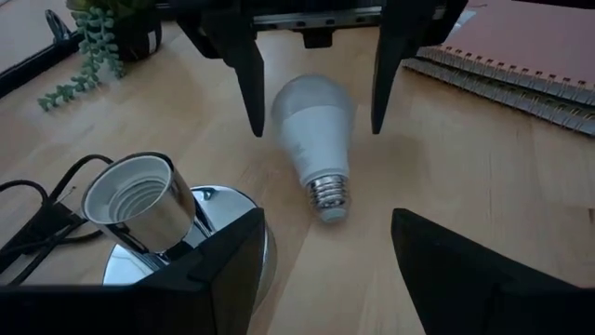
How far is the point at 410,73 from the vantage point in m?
0.29

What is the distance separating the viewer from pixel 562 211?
17.1cm

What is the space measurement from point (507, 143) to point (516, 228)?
0.07m

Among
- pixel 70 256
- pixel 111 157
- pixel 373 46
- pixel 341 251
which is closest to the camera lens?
pixel 341 251

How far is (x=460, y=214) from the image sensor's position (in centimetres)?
18.0

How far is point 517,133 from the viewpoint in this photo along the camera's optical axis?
8.59 inches

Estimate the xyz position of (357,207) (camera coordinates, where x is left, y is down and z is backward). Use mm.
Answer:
(-37, 24, -194)

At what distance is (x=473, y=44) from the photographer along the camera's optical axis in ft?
0.85

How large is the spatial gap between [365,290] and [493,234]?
8.0 centimetres

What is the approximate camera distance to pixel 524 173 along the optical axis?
0.634 feet

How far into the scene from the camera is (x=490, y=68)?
0.23m

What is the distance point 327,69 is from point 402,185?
0.546 feet

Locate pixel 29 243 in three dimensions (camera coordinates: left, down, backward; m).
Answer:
(0.191, 0.052, -0.210)

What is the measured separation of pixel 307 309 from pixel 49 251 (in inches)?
7.32

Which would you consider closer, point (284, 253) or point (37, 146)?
point (284, 253)

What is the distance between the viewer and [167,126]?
0.29 m

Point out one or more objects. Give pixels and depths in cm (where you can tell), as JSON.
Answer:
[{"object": "white lightbulb", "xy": [311, 126]}, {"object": "silver socket", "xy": [140, 199], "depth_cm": 13.4}]

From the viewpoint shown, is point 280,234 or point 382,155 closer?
point 280,234
